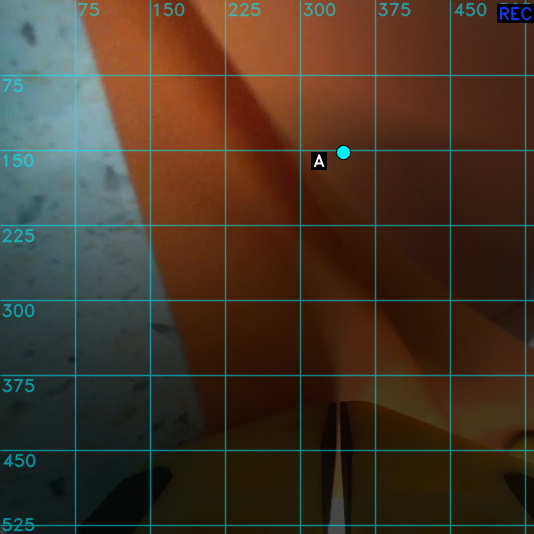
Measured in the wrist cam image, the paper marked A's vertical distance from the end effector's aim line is 5.5 cm up.
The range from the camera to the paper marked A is 7.1 cm.
